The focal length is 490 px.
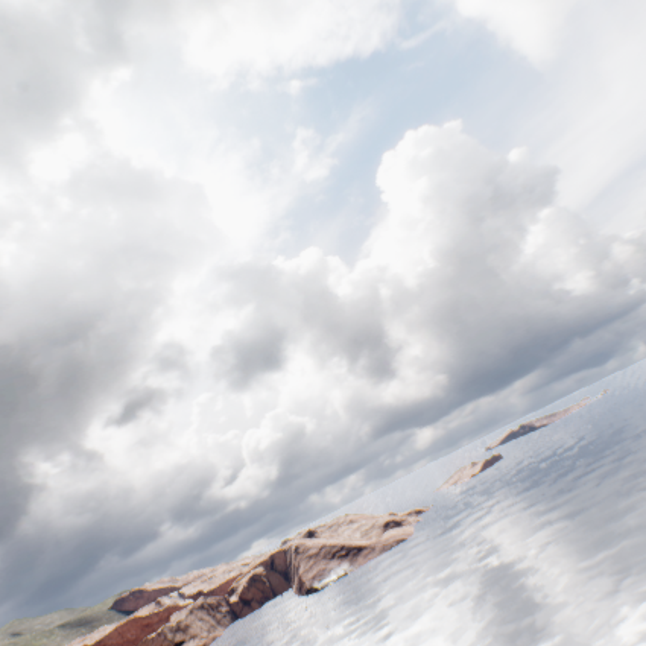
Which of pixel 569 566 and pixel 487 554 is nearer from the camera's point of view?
pixel 569 566

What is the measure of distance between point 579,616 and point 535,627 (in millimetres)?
4059

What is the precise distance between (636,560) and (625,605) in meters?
9.25

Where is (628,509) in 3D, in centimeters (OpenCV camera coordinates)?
(3685, 2208, 6761)

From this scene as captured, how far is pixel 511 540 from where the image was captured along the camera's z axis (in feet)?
264

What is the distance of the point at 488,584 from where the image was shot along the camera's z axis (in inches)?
2585

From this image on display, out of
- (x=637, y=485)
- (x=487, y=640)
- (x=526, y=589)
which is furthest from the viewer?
(x=637, y=485)

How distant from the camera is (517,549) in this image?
74.2 m

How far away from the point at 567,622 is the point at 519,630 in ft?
16.0

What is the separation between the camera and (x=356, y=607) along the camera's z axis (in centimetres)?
8639

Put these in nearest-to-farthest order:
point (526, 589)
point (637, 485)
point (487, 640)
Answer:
1. point (487, 640)
2. point (526, 589)
3. point (637, 485)

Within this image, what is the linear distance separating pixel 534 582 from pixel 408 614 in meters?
18.5

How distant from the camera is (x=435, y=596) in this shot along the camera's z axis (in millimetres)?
71326

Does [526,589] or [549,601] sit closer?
[549,601]

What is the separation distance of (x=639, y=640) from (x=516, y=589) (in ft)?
72.6

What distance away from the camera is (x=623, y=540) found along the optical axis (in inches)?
2299

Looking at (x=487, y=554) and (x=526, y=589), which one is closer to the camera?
(x=526, y=589)

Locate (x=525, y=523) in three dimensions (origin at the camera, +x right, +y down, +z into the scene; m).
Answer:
(31.31, 30.93, 86.27)

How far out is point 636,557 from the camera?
52.7 m

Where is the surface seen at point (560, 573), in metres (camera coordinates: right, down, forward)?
(24.26, 25.60, 57.87)

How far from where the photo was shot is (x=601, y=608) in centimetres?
4587

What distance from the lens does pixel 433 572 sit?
8409 cm

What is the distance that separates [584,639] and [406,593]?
41.3 meters
